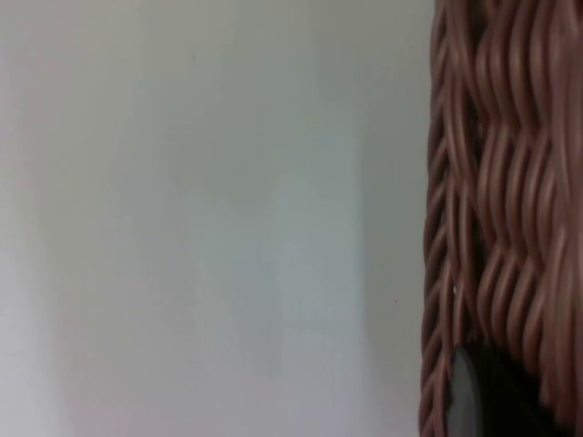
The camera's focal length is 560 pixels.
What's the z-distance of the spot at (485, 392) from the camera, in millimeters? 117 millimeters or so.
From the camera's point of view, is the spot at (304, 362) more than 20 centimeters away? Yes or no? Yes.
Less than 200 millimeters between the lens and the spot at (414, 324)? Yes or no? No.
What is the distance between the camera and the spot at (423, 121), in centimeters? The camera is 25.0 centimeters from the spot at (423, 121).
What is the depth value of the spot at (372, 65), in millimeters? Close to 238 millimeters.
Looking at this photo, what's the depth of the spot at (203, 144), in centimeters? Somewhere near 21.5 centimeters.
